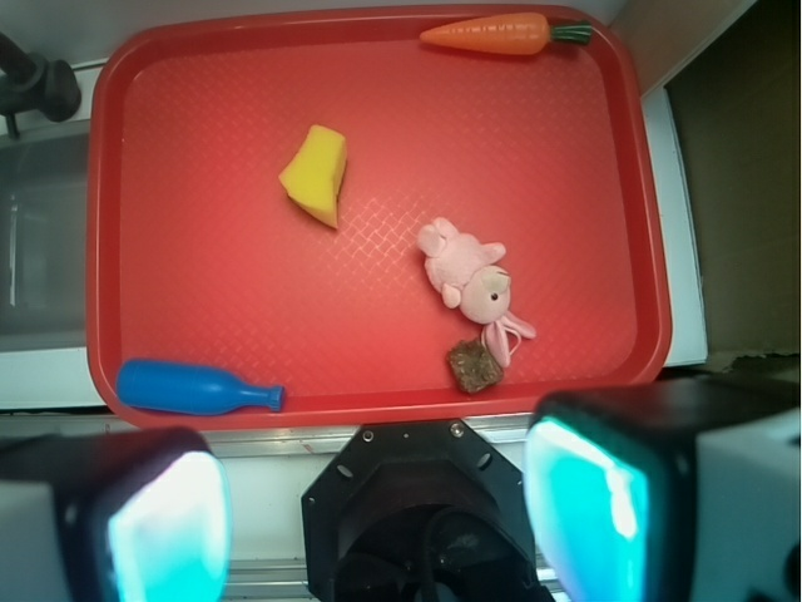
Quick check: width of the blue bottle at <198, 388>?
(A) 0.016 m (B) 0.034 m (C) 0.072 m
(B) 0.034 m
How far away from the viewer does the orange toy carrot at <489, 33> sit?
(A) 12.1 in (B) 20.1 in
(A) 12.1 in
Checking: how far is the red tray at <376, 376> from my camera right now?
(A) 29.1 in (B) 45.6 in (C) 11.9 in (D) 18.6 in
(C) 11.9 in
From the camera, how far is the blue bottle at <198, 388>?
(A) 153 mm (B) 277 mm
(B) 277 mm
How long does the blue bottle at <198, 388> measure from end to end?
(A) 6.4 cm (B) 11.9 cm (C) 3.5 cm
(B) 11.9 cm
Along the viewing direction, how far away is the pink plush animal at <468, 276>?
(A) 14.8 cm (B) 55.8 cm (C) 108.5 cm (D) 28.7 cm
(D) 28.7 cm
